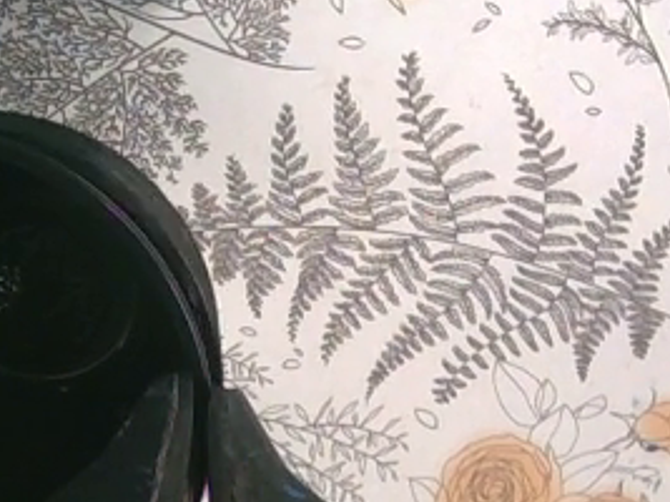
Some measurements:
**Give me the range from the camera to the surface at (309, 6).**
roughly 27 cm

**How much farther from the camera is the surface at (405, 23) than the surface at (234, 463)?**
roughly 17 cm

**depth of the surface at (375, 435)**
roughly 31 cm

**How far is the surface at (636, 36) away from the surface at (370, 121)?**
roughly 8 cm

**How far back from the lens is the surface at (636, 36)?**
roughly 29 cm

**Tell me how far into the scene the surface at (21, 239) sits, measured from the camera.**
roughly 21 cm

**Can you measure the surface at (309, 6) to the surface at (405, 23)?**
roughly 3 cm

